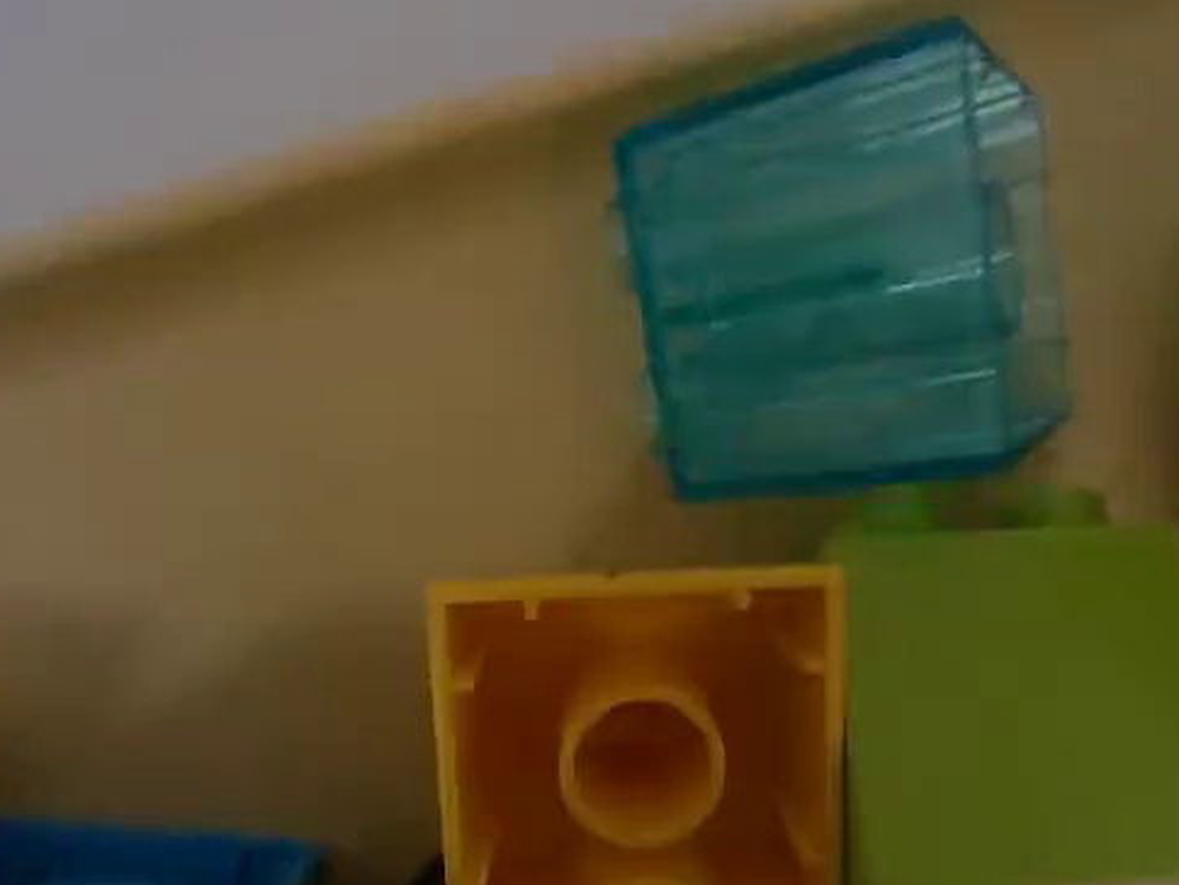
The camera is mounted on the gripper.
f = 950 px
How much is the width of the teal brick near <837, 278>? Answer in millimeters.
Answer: About 38mm
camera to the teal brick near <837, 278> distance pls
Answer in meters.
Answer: About 0.080m
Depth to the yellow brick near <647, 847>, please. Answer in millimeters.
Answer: About 73mm
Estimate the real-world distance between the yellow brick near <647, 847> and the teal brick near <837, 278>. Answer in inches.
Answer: About 1.9in
